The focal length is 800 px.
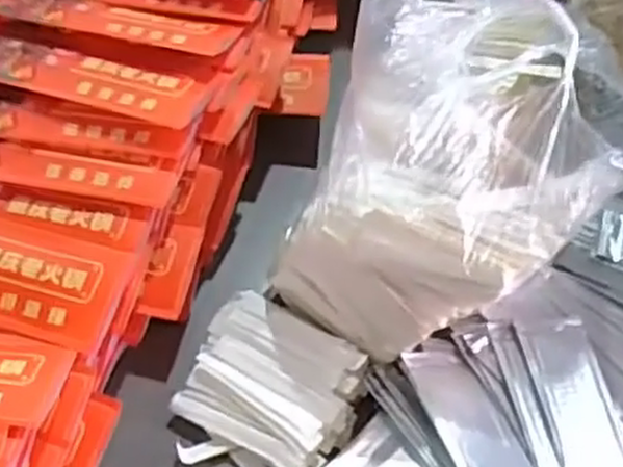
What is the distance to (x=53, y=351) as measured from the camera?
0.47 m

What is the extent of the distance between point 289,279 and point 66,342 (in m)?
0.15

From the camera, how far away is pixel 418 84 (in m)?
0.45

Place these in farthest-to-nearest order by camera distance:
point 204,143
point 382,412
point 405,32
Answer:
point 204,143, point 382,412, point 405,32

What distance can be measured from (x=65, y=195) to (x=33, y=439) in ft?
0.54

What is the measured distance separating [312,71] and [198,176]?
172mm

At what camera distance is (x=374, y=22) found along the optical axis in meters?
0.48

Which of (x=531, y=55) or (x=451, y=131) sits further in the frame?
(x=531, y=55)

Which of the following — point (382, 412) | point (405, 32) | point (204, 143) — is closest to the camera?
point (405, 32)

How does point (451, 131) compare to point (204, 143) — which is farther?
point (204, 143)

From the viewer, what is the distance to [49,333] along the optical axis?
0.48 metres

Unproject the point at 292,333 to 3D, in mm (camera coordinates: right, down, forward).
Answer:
(-13, 65, 524)

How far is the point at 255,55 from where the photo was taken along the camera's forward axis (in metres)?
0.62

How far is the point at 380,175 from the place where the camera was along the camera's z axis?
0.48 m

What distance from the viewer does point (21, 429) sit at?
42.0 cm

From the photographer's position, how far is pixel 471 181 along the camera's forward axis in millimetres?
462

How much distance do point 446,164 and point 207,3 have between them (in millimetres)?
270

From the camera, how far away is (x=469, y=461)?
0.46 metres

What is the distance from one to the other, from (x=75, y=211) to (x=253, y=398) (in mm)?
169

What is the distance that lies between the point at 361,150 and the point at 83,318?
0.20 meters

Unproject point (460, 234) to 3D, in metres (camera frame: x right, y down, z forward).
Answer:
(0.083, 0.001, 0.457)

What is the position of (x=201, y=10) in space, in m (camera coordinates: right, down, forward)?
(-0.086, -0.173, 0.620)

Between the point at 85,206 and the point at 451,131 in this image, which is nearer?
the point at 451,131
